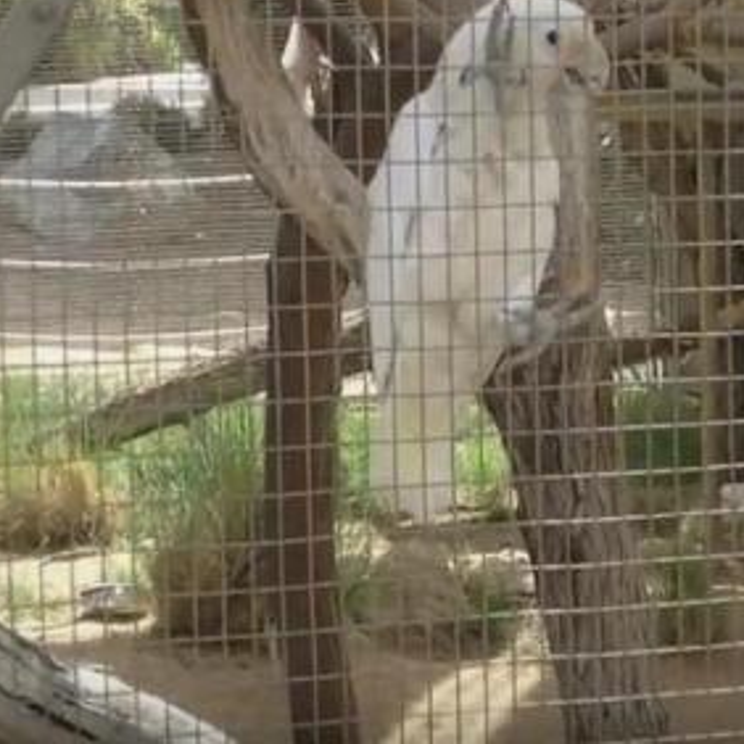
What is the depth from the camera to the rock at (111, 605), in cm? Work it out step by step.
Edge pixels: (75, 606), (147, 606)
True size across the view ≈ 17.0 cm
Size in pixels = 147 − 75 = 72 px
Focal length ≈ 2090 px
Depth = focal length × true size / size in pixels = 2090 × 17.0 / 72 = 493.5 cm
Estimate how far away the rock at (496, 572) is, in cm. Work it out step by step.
Edge pixels: (455, 567), (532, 567)
True size across the view ≈ 19.0 cm
Size in pixels = 532 − 455 = 77 px
Depth = focal length × true size / size in pixels = 2090 × 19.0 / 77 = 515.7 cm
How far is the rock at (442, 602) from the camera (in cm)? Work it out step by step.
Edge pixels: (359, 584), (525, 608)
True size across the view ≈ 39.6 cm
Size in pixels = √((525 − 359)² + (608 − 584)²) = 168 px
Depth = focal length × true size / size in pixels = 2090 × 39.6 / 168 = 492.6 cm
